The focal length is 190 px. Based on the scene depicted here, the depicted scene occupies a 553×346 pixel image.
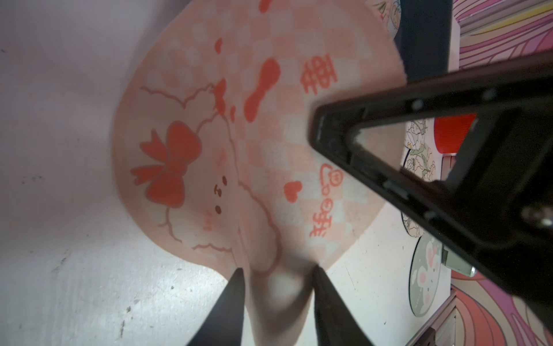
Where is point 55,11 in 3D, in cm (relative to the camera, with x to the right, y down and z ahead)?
(-11.8, -7.9, 10.3)

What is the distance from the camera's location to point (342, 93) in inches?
2.87

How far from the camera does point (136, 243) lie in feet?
0.42

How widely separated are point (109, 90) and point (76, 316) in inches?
4.90

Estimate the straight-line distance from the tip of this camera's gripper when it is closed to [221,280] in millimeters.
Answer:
87

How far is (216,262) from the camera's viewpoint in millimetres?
147

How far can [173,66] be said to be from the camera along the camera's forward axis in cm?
11.8

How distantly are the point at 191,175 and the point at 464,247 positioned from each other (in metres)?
0.14

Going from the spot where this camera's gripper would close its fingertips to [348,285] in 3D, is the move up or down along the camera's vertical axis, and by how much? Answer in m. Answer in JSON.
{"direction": "down", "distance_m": 0.096}

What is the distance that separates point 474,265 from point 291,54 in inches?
3.76

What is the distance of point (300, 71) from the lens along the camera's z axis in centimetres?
7.4

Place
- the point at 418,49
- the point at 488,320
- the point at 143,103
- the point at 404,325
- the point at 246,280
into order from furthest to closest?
the point at 488,320, the point at 404,325, the point at 418,49, the point at 143,103, the point at 246,280

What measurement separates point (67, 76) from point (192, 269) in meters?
0.14

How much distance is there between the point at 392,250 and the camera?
333mm

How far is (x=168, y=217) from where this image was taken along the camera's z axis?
0.13 metres

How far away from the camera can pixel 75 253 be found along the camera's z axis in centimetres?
11.0

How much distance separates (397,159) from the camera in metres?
0.08

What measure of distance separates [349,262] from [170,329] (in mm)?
213

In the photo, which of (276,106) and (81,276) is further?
(81,276)

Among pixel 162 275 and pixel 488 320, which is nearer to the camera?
pixel 162 275

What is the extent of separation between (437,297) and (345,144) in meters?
0.62

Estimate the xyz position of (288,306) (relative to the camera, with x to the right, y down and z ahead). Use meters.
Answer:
(0.005, 0.059, 0.089)

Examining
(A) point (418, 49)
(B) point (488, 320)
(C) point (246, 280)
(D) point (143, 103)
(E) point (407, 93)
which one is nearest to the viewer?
(E) point (407, 93)

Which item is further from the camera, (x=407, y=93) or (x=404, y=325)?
(x=404, y=325)

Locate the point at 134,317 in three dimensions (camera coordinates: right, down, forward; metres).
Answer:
(-0.094, 0.091, 0.127)

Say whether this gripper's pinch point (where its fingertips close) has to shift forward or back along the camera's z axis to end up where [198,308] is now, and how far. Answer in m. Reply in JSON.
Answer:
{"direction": "forward", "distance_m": 0.055}

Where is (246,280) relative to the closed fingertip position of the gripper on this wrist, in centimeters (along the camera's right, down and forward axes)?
(-1.6, 0.2, 0.3)
